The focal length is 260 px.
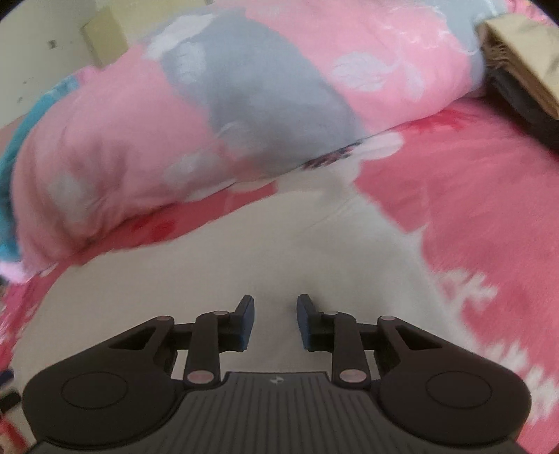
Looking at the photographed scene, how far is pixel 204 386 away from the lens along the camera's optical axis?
5.4 cm

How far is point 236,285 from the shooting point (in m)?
0.186

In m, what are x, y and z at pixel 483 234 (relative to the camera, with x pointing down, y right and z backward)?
(-0.002, 0.157, -0.152)

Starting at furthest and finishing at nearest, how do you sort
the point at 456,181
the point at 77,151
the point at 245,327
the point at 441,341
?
1. the point at 77,151
2. the point at 456,181
3. the point at 245,327
4. the point at 441,341

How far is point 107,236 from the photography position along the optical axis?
39.6 cm

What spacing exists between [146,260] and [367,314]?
0.234m

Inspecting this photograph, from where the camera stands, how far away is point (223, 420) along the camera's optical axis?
0.043 m

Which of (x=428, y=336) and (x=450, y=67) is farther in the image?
(x=450, y=67)

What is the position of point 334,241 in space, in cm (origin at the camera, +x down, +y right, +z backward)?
(0.4, 4.0, -17.8)

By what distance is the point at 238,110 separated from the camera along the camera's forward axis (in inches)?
10.01

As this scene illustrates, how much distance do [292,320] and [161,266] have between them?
157 mm

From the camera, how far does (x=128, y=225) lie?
39.3cm

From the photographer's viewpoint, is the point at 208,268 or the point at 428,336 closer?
the point at 428,336

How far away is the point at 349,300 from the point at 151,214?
1.159ft

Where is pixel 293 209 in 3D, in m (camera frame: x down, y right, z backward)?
(-0.024, 0.013, -0.222)

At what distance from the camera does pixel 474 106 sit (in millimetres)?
307

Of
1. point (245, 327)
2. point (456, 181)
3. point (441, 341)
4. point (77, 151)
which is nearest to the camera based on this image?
point (441, 341)

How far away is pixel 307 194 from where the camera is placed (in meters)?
0.230

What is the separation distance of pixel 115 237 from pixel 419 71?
0.513 meters

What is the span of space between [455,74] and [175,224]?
44.1 centimetres

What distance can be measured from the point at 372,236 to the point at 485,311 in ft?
0.298

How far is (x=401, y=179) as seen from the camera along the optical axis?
0.780 feet
